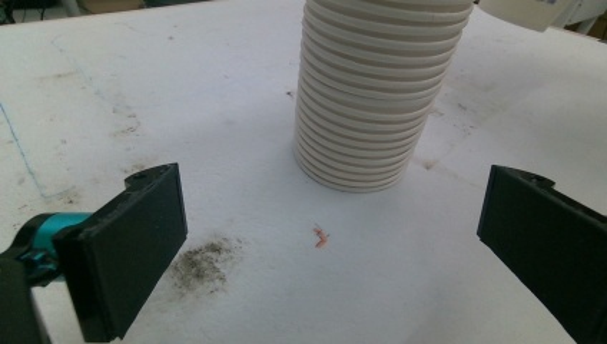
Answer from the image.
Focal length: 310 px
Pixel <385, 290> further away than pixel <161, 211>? yes
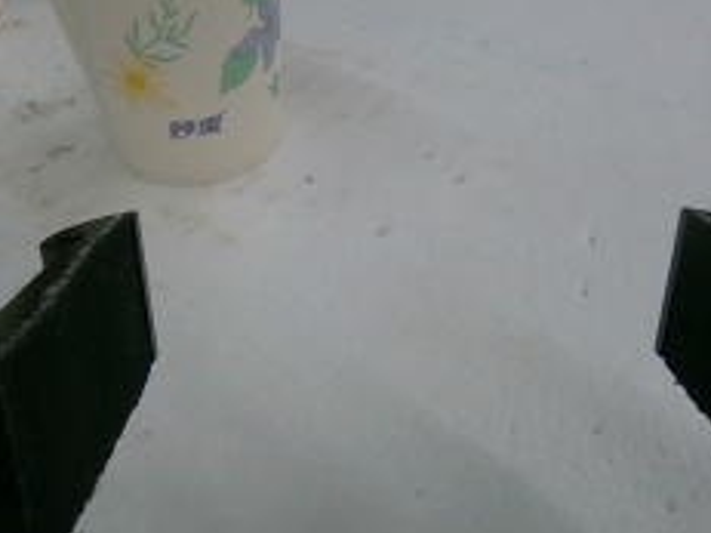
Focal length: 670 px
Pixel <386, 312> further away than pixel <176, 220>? no
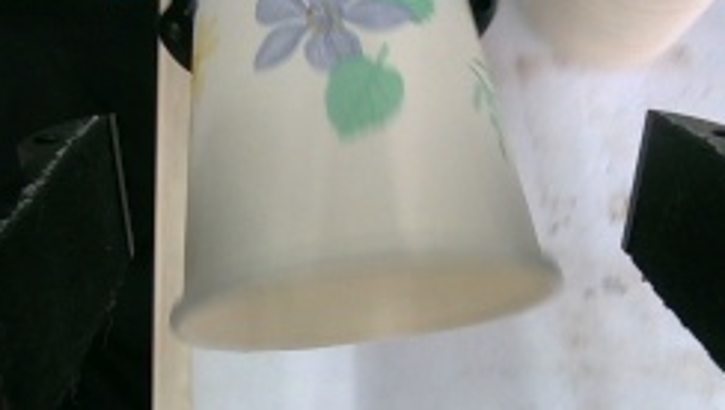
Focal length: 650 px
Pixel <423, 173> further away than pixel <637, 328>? no
